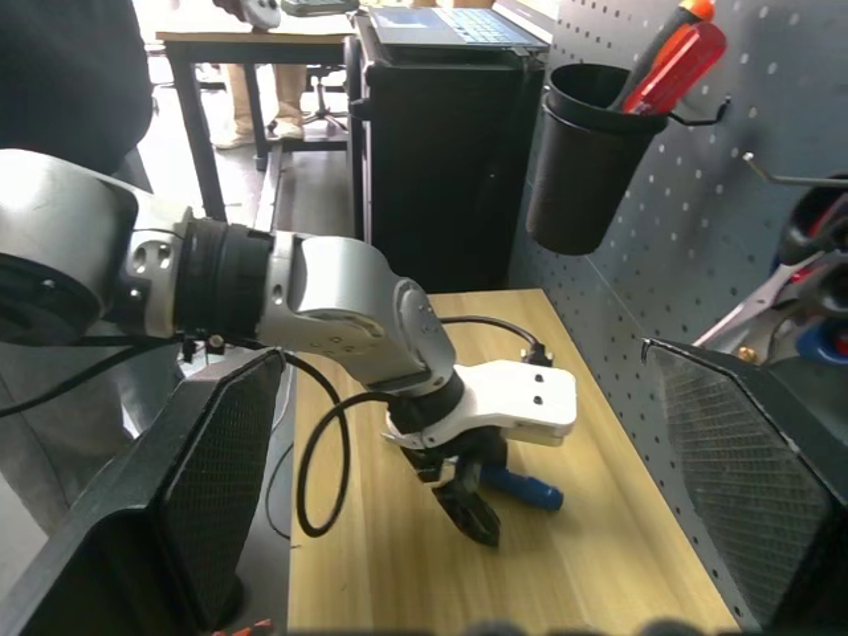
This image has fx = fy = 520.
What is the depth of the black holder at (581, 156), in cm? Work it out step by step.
True size ~ 7.2 cm
Edge pixels: (542, 134), (628, 183)
Apparent size = sqrt((628 - 542)**2 + (183 - 134)**2) = 99 px
Depth = focal length * true size / apparent size = 520 * 7.2 / 99 = 37.8 cm
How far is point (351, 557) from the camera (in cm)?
38.5
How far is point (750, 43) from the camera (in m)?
0.313
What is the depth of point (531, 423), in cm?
33.8
